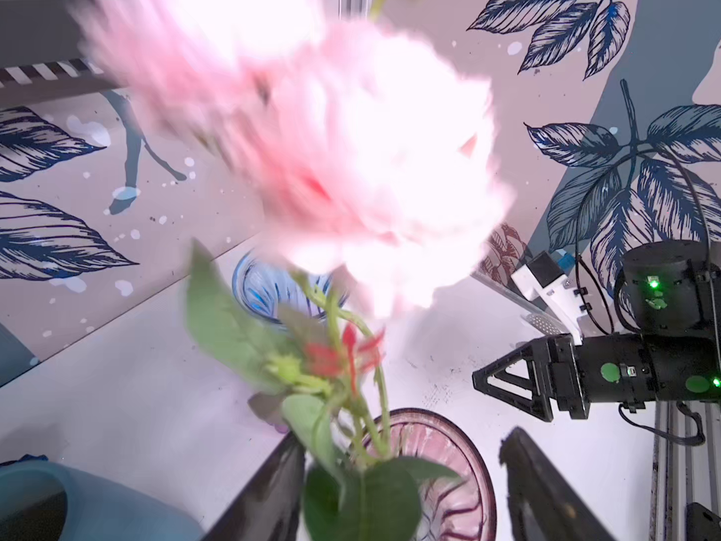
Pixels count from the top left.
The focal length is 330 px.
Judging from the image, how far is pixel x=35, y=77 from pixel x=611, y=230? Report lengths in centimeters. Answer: 64.3cm
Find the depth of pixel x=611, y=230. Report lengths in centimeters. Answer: 46.9cm
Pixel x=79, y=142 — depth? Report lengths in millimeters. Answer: 417mm
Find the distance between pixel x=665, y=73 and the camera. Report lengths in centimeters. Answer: 33.7cm
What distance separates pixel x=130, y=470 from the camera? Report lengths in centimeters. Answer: 40.5cm
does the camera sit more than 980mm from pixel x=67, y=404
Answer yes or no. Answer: no
